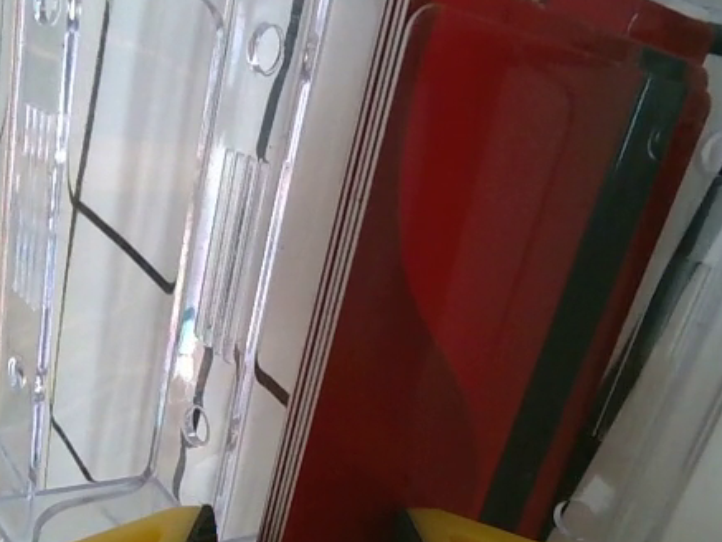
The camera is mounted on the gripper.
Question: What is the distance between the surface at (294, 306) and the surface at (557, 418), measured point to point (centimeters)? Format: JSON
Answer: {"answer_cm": 7.6}

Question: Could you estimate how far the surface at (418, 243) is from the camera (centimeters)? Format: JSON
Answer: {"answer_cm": 7.1}

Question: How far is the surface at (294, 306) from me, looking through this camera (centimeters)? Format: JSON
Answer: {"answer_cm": 15.9}

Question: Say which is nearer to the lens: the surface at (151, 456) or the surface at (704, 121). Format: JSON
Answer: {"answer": "surface at (704, 121)"}

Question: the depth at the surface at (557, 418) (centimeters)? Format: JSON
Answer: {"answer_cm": 9.9}

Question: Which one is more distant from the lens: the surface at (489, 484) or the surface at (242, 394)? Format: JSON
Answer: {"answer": "surface at (242, 394)"}

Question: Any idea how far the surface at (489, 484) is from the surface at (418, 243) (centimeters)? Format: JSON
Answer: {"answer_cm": 4.4}

